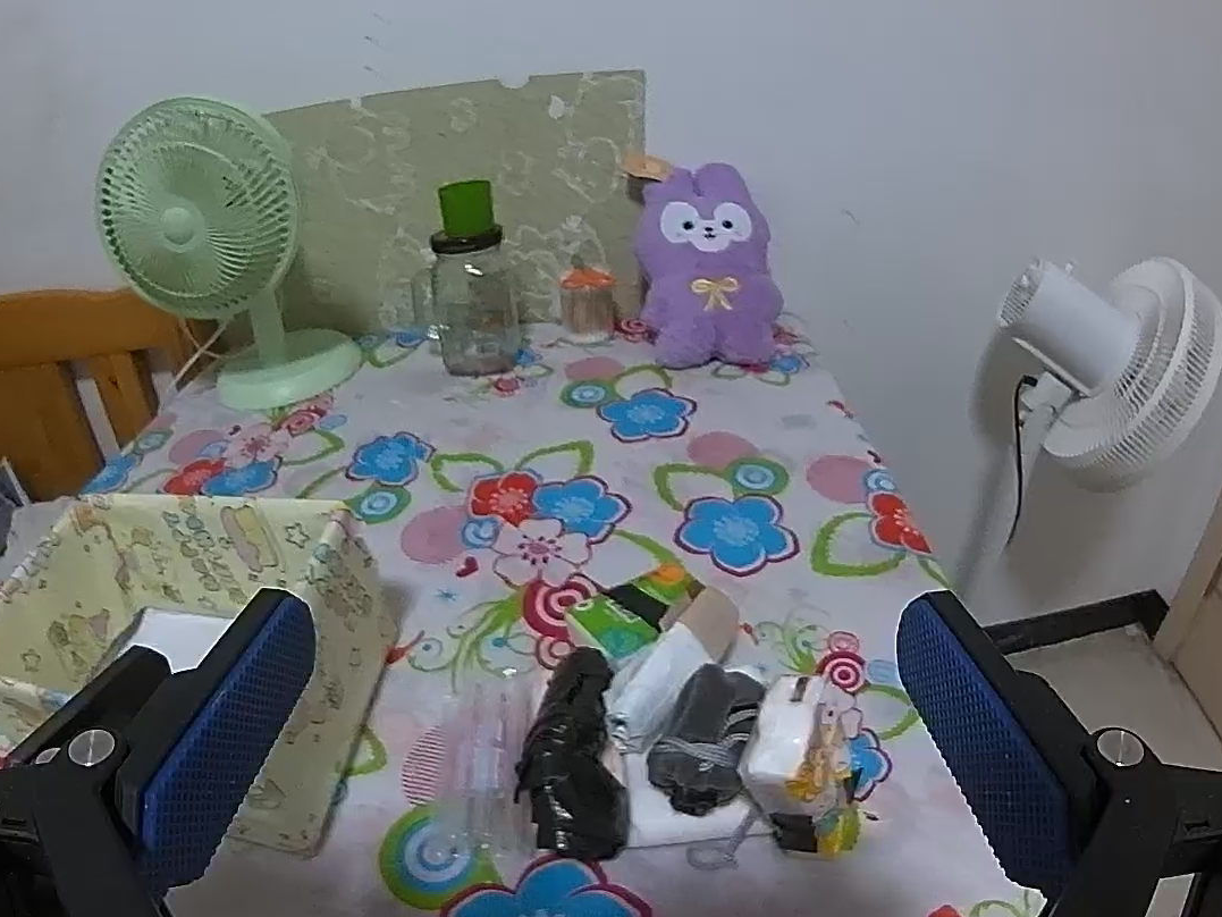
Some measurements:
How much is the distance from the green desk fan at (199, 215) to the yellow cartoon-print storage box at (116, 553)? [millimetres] 309 millimetres
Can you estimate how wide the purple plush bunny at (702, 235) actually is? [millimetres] 121 millimetres
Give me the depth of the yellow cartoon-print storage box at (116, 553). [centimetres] 35.2 centimetres
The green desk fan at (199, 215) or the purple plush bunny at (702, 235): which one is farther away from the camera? The purple plush bunny
